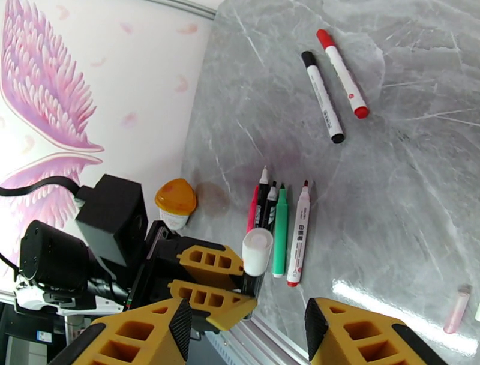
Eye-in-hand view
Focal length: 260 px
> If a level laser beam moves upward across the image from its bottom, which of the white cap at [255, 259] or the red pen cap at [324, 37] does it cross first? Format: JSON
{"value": "the white cap"}
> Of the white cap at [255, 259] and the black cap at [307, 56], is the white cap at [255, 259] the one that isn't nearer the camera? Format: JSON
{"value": "no"}
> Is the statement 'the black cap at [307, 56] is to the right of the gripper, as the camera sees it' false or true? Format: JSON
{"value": "true"}
